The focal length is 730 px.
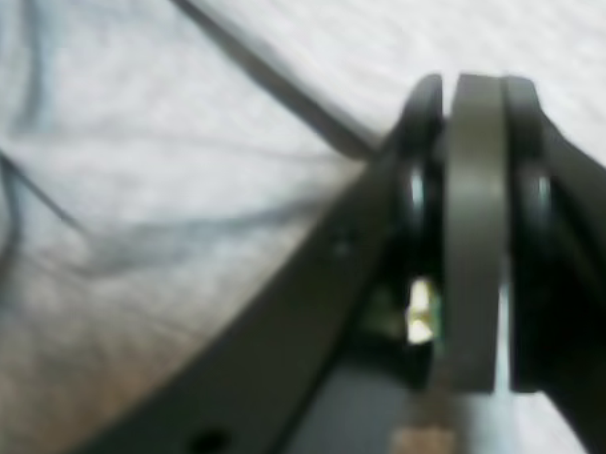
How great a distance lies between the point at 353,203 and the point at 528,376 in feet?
0.107

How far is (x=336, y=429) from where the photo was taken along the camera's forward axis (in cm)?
7.3

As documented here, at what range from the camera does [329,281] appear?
0.081 m

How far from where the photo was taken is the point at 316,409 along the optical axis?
0.067 m

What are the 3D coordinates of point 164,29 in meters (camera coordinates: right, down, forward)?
(-0.027, -0.041, 0.161)

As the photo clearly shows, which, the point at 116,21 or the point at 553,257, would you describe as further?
the point at 116,21

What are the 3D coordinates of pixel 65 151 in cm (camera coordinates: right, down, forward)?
(-4.4, -1.5, 15.8)

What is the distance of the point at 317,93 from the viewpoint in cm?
15.0

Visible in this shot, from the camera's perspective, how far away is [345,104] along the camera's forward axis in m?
0.148

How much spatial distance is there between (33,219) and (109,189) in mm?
16

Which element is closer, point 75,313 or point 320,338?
point 320,338

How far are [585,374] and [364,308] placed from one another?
0.090 feet

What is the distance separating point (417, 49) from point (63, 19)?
0.072m

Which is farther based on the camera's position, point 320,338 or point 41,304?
point 41,304

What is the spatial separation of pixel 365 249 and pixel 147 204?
0.080 meters

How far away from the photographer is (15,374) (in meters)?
0.154

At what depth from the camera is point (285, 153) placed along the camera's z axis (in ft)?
0.511

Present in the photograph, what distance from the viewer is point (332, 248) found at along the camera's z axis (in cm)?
8.6

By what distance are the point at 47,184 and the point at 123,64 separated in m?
0.028

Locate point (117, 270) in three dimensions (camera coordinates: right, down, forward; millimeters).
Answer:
(-35, 8, 160)

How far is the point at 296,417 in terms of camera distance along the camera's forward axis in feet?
0.211
